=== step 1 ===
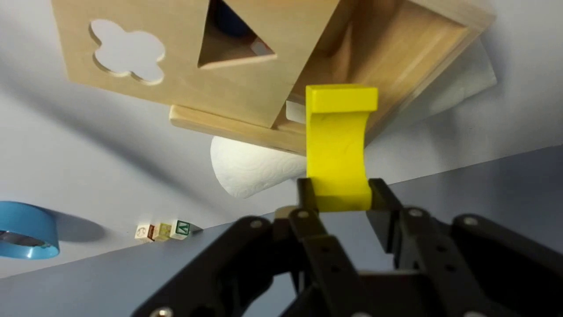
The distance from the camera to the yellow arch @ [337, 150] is 0.166 meters.
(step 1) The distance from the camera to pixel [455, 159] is 0.506 meters.
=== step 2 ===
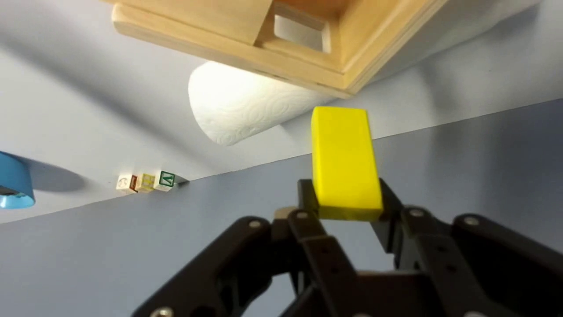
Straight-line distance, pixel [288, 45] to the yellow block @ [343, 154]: 0.075 meters.
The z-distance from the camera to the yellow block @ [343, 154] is 0.171 meters.
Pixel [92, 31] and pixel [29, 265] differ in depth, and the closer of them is pixel [92, 31].
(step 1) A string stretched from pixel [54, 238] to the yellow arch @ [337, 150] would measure 0.709 meters.
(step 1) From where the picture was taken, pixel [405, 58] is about 0.202 meters away.
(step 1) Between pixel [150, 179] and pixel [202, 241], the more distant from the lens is pixel [202, 241].
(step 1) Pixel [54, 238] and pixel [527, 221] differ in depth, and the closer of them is pixel [527, 221].
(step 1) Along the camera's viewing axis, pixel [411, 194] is 0.545 meters out.
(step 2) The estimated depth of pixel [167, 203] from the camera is 0.687 meters.
